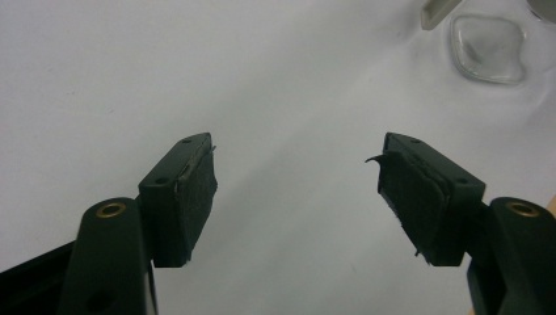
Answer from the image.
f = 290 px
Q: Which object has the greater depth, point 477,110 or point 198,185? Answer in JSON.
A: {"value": "point 477,110"}
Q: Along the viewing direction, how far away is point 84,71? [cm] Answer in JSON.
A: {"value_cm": 21.7}
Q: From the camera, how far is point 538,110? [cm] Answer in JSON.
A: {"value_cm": 24.4}
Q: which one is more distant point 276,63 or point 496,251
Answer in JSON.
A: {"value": "point 276,63"}
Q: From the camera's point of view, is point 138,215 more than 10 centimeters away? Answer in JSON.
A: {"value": false}
